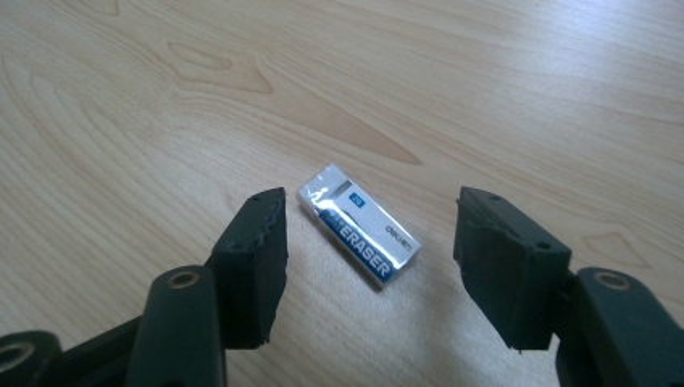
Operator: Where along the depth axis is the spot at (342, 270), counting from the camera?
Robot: 12cm
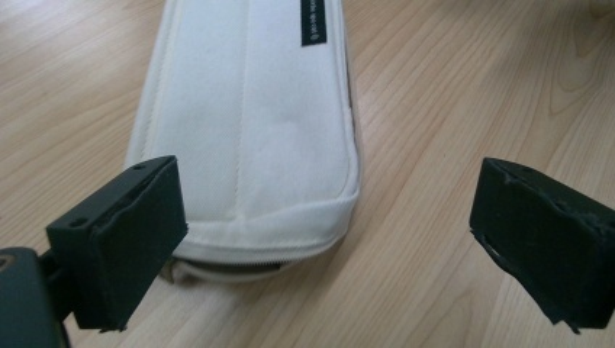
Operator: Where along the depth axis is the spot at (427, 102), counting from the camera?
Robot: 21cm
